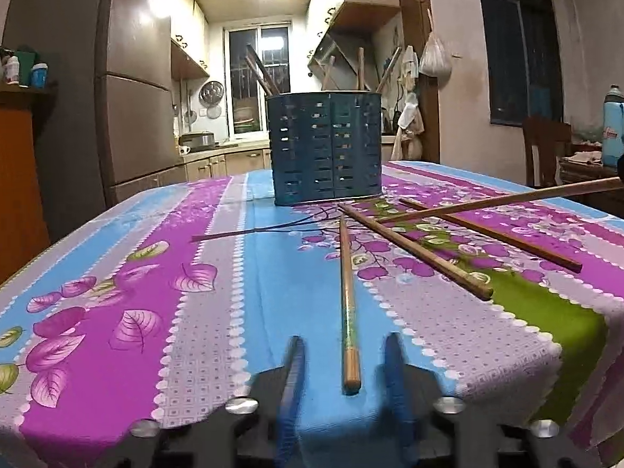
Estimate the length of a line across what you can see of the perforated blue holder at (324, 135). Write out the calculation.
True span ≈ 14.0 cm
Edge pixels: (270, 150), (380, 145)
Apparent span = √((380 - 270)² + (150 - 145)²) = 110 px
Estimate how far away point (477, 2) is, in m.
1.36
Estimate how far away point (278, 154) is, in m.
0.39
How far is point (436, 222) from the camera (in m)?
0.31
